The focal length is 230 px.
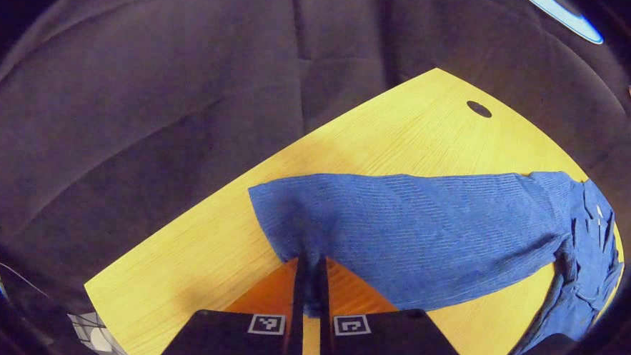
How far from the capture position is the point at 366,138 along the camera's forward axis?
23.9 centimetres

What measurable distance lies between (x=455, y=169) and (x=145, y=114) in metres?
0.556

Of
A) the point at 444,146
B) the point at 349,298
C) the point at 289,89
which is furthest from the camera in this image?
the point at 289,89

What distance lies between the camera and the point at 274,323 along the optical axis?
2.56 inches

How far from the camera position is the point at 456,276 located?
124 millimetres

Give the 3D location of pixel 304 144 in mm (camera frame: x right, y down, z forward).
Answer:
(-12, -38, 230)

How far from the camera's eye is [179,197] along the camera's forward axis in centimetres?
55.1

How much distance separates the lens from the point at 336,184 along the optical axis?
18.2 centimetres

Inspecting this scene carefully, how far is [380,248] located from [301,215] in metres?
0.063

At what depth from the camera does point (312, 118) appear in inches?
25.60

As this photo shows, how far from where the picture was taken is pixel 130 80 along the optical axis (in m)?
0.302

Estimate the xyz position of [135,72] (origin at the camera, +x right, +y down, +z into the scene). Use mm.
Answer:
(-353, -241, 298)

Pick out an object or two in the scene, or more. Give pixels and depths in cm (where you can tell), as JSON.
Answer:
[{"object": "wooden table", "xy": [189, 264]}, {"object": "booth wall", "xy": [153, 100], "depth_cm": 36.8}, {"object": "blue sleeve", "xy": [411, 236], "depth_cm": 15.1}, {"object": "jacket", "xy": [589, 257]}]

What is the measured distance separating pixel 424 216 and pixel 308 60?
53.0 cm

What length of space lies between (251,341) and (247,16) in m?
0.567

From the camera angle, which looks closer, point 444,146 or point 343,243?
point 343,243

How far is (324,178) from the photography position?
18.7 cm

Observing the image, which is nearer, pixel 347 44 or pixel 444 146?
pixel 444 146
